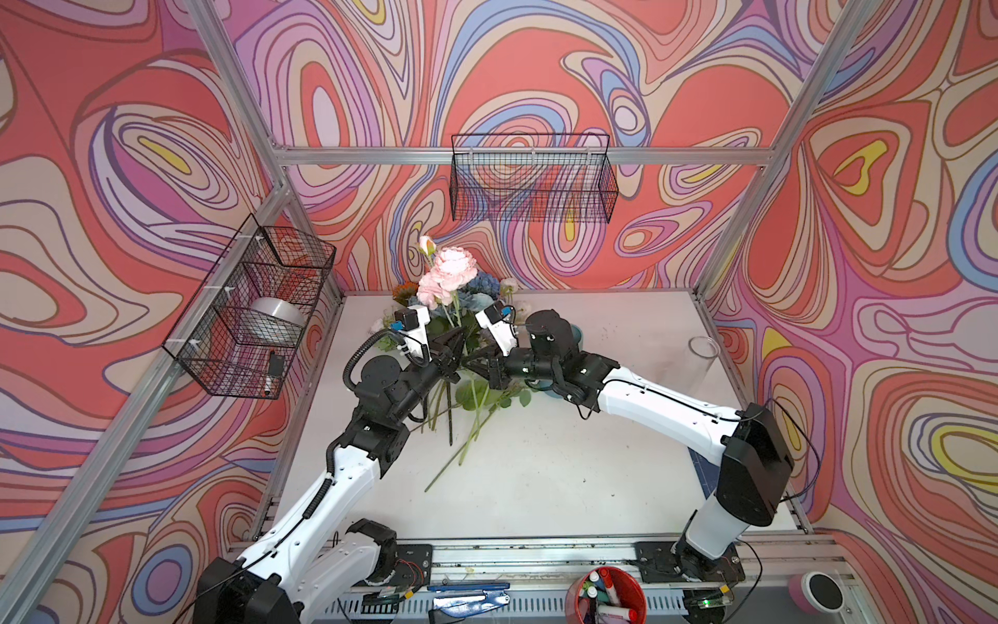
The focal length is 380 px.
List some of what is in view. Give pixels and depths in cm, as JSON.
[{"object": "silver tape roll", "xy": [282, 322], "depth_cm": 71.1}]
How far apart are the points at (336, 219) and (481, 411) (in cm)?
67.0
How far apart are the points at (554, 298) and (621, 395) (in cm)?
75.1
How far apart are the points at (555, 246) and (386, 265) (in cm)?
53.4
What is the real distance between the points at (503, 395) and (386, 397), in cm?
43.8
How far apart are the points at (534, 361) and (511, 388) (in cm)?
29.8
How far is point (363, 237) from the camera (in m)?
1.124
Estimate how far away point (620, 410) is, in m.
0.567
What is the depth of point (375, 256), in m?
1.172
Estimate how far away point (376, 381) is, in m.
0.541
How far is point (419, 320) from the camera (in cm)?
62.2
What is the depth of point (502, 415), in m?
0.953
